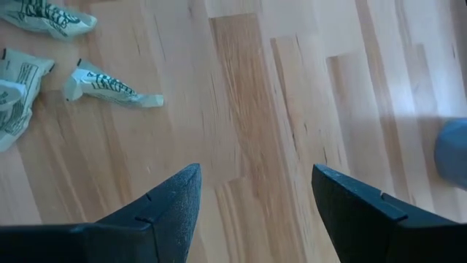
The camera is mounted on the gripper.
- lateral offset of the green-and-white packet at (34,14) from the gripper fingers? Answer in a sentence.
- I need to move sideways to line up with the green-and-white packet at (34,14), and the move is 0.121 m to the left.
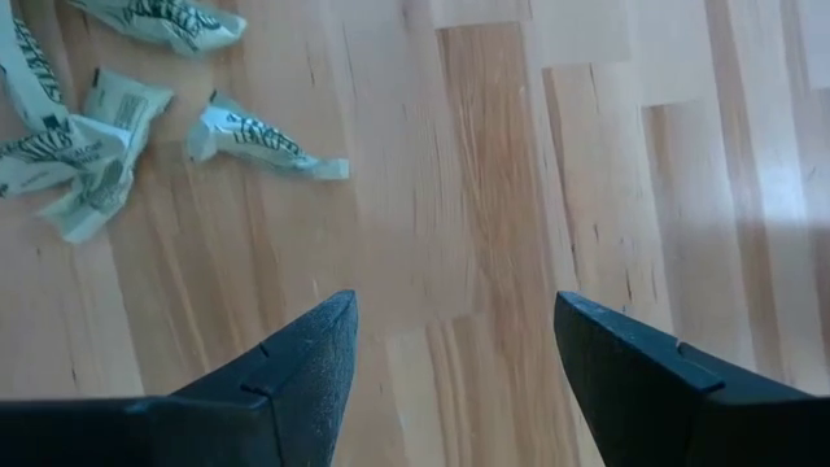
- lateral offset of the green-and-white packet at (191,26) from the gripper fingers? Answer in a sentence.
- I need to move sideways to line up with the green-and-white packet at (191,26), and the move is 0.086 m to the left.
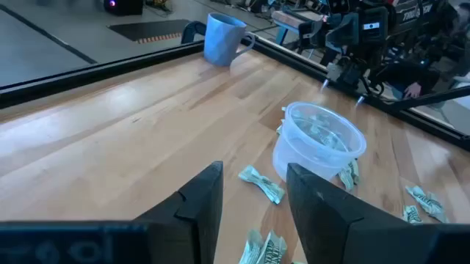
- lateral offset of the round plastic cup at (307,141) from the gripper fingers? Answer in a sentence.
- I need to move sideways to line up with the round plastic cup at (307,141), and the move is 0.075 m to the right.
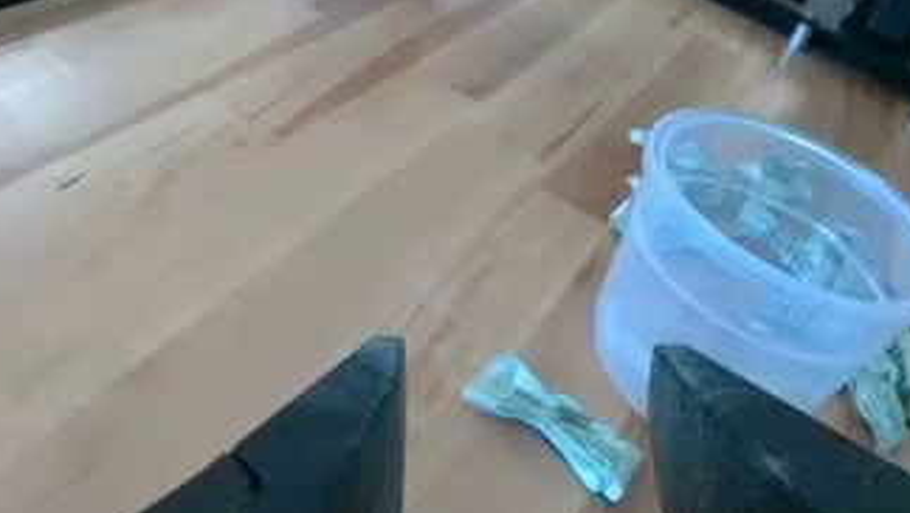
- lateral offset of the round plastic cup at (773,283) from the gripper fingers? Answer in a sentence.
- I need to move sideways to line up with the round plastic cup at (773,283), and the move is 0.087 m to the right.
